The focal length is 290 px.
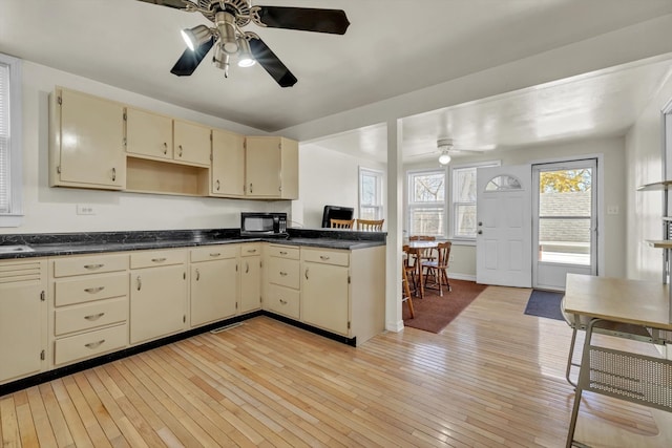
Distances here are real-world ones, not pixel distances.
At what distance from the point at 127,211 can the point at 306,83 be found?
2229 mm

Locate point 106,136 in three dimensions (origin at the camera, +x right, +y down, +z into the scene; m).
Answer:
(-2.07, -0.79, 2.59)

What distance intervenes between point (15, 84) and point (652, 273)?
5.99 m

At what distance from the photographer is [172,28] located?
198 centimetres

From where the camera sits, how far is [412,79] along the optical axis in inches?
104

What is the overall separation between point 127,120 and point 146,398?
239cm

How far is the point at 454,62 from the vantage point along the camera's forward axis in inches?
93.0

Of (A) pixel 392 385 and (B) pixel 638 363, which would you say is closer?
(B) pixel 638 363

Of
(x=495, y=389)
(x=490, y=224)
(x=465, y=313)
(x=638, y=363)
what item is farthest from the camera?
(x=490, y=224)

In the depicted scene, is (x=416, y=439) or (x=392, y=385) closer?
(x=416, y=439)

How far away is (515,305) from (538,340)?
1.25 m

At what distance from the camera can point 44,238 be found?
8.13ft

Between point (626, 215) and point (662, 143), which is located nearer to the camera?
point (662, 143)

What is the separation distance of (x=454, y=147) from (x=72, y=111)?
5079 mm

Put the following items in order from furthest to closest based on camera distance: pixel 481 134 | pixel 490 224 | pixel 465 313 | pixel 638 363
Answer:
pixel 490 224
pixel 481 134
pixel 465 313
pixel 638 363

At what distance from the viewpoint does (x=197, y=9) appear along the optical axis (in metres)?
1.33

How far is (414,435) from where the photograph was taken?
5.23 ft

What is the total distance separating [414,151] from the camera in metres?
5.35

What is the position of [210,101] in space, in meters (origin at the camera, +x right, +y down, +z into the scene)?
(-1.40, -1.37, 3.19)

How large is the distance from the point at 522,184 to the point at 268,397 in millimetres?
5182

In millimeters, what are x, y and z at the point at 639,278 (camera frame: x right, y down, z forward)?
(3490, 627, 3295)

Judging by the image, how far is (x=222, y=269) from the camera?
10.3ft

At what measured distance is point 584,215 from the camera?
471 cm
